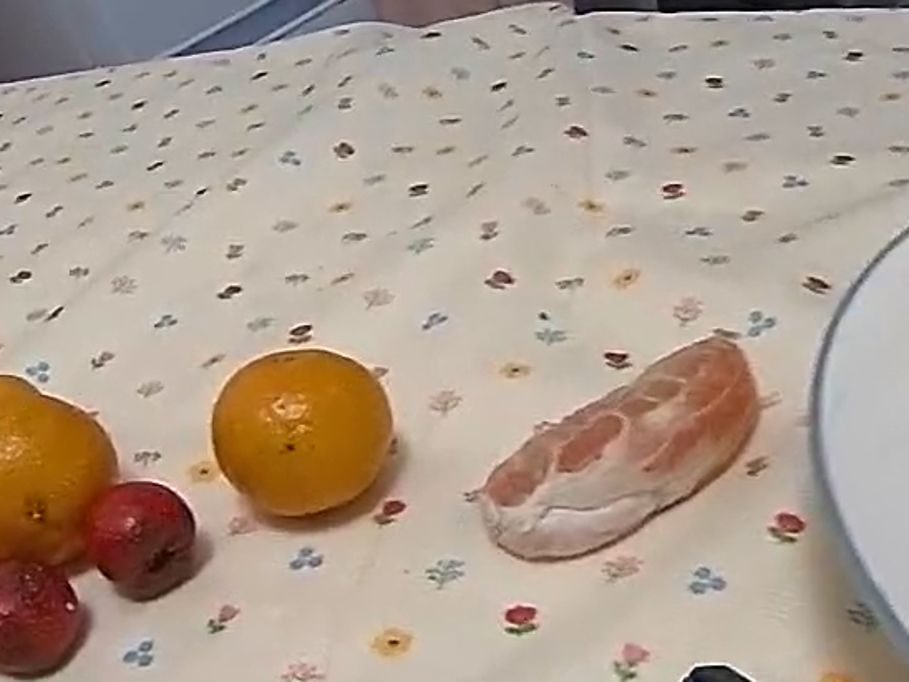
Input: Check this for me: is the small red fruit at (135, 526) narrower than 0.055 metres? Answer yes or no.
Output: Yes.
Input: Must the small red fruit at (135, 526) go left or right to be in the horizontal centre of the picture?
Output: right
